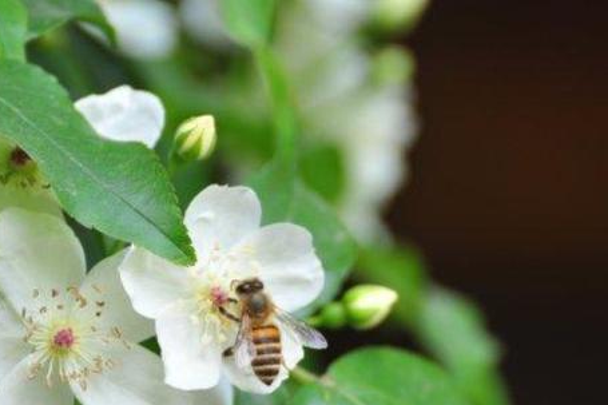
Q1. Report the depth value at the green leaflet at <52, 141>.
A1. 25.6 centimeters

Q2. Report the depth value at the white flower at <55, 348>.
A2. 26.2 centimeters

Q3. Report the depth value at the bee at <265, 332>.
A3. 26.1 centimeters

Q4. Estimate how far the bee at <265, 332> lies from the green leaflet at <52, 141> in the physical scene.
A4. 3.6 centimeters

